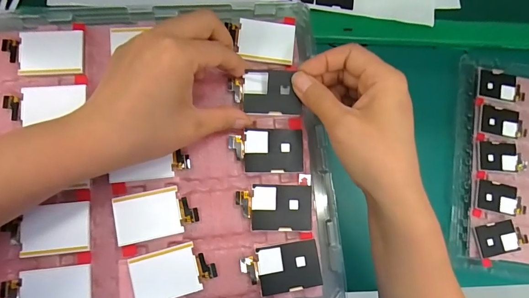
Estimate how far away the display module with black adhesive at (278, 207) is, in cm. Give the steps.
Edges: (235, 203), (311, 204)
True span ≈ 5.8 cm
Span in pixels = √((311 - 235)² + (204 - 203)²) = 76 px
Focal length ≈ 320 px
Depth = focal length · true span / span in pixels = 320 · 5.8 / 76 = 24.4 cm
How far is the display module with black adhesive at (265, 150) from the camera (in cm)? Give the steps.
Edges: (228, 147), (303, 147)
True span ≈ 5.9 cm
Span in pixels = 303 - 228 = 75 px
Depth = focal length · true span / span in pixels = 320 · 5.9 / 75 = 25.2 cm
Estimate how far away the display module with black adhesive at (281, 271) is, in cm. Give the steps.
Edges: (242, 271), (318, 258)
True span ≈ 5.8 cm
Span in pixels = √((318 - 242)² + (271 - 258)²) = 77 px
Depth = focal length · true span / span in pixels = 320 · 5.8 / 77 = 24.1 cm
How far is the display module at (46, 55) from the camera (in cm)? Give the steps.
Edges: (18, 53), (84, 50)
True span ≈ 5.2 cm
Span in pixels = √((84 - 18)² + (53 - 50)²) = 66 px
Depth = focal length · true span / span in pixels = 320 · 5.2 / 66 = 25.2 cm
